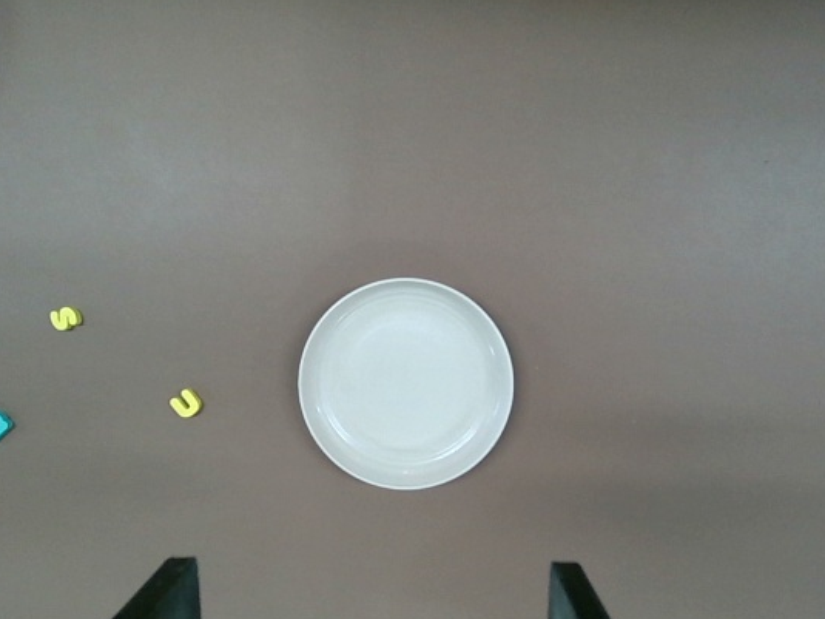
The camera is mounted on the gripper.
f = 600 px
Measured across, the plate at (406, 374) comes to 0.197 m.
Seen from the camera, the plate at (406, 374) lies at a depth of 0.570 m.
